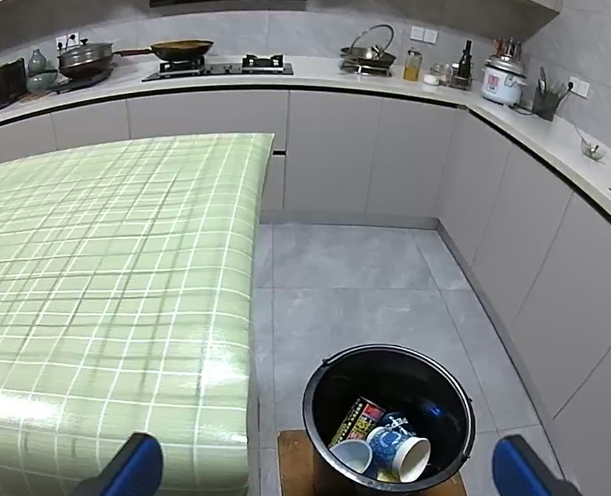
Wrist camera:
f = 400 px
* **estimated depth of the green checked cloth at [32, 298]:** 34.7 cm
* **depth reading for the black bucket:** 53.1 cm
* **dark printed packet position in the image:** [356, 416]
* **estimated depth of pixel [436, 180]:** 204.4 cm
